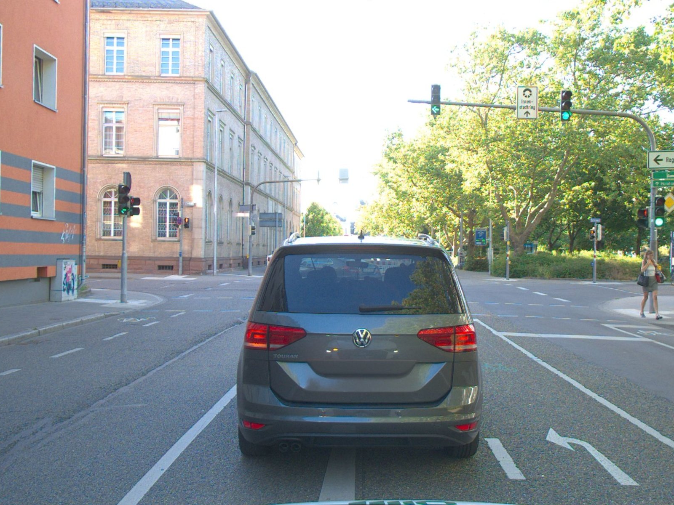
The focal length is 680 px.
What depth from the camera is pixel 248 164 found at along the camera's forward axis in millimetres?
49531

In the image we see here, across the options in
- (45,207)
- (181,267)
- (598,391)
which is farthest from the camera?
(181,267)

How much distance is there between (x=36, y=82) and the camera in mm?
17787

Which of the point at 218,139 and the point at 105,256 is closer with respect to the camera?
the point at 105,256

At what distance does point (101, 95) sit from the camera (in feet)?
122

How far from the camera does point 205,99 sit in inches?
1462

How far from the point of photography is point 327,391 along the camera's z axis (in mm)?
4373

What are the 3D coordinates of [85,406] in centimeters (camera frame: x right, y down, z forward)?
(-250, 146, 689)

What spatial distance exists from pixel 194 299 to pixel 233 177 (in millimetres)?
24694

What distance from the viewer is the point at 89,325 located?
1440 cm

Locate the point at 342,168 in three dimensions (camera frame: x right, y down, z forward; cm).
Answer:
(32, -475, 4050)

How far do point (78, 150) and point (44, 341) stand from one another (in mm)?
9284

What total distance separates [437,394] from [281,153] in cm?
6539

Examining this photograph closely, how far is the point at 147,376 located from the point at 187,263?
95.2 feet

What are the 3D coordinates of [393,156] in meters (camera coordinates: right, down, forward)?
(5.17, -8.42, 62.22)

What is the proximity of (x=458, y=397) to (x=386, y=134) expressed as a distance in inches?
2377

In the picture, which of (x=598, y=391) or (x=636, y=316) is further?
(x=636, y=316)

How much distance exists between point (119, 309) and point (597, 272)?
30.3 meters

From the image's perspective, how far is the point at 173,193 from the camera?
37.7 meters

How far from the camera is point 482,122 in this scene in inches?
1674

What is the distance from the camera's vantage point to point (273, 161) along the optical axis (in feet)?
205

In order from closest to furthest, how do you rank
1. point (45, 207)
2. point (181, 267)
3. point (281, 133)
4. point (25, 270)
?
point (25, 270), point (45, 207), point (181, 267), point (281, 133)

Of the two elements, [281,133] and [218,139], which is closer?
[218,139]
